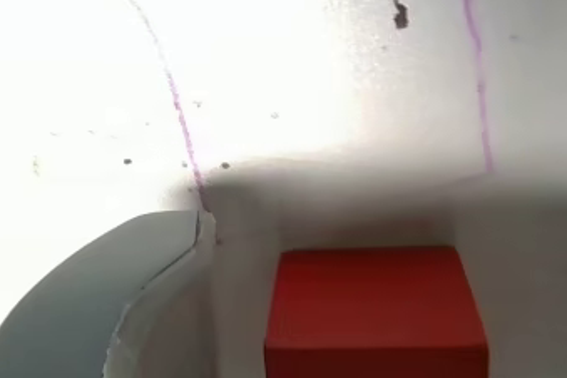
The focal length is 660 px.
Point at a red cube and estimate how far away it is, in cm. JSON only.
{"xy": [375, 337], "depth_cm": 12.2}
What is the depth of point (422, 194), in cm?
14.4
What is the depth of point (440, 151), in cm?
13.9
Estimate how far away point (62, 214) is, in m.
0.163
